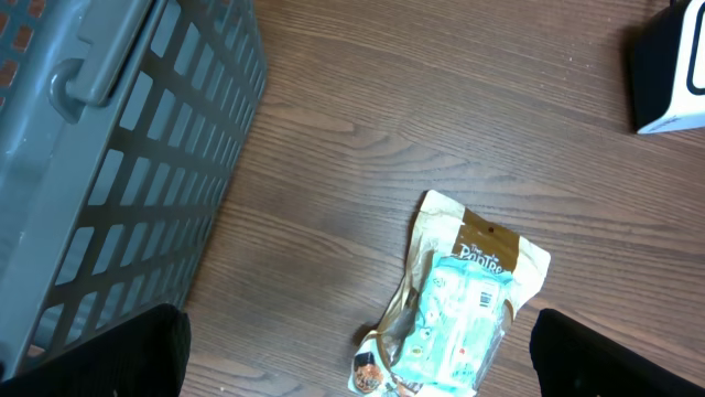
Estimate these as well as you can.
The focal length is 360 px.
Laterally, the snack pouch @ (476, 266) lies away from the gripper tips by 120 mm right.
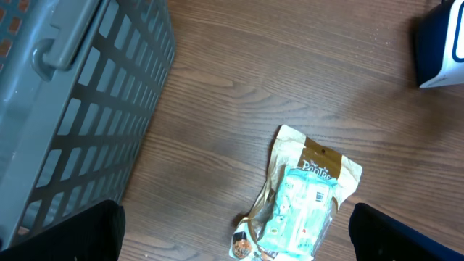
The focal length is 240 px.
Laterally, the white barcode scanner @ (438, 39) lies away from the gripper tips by 303 mm right.
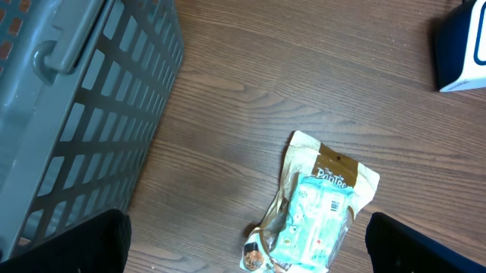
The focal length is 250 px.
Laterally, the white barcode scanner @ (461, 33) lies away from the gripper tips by 301 mm right.
